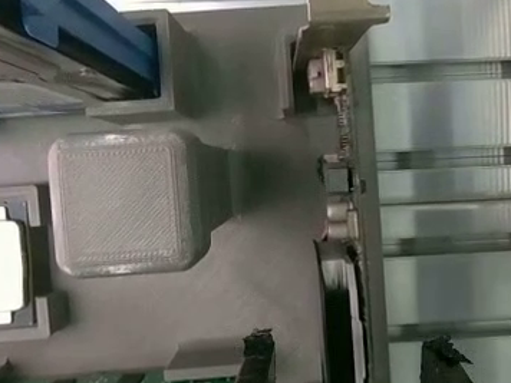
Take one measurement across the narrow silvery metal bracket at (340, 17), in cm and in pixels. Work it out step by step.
Real span ≈ 1.9 cm
Edge pixels: (307, 19), (389, 16)
Apparent span = √((389 − 307)² + (19 − 16)²) = 82 px
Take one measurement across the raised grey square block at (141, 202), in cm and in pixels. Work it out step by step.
Real span ≈ 2.8 cm
Edge pixels: (136, 130), (146, 273)
Apparent span = √((146 − 136)² + (273 − 130)²) = 143 px
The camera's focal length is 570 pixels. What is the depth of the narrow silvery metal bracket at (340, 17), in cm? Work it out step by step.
Distance = focal length × real span ÷ apparent span = 570 × 1.9 ÷ 82 = 13.2 cm
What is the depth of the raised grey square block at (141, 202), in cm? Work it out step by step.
Distance = focal length × real span ÷ apparent span = 570 × 2.8 ÷ 143 = 11.2 cm
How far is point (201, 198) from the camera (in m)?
0.12
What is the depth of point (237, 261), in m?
0.25
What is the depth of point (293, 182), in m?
0.25
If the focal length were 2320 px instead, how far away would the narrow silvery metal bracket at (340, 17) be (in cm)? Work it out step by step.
Distance = focal length × real span ÷ apparent span = 2320 × 1.9 ÷ 82 = 53.8 cm
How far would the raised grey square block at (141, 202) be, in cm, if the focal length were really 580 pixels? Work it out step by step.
Distance = focal length × real span ÷ apparent span = 580 × 2.8 ÷ 143 = 11.4 cm
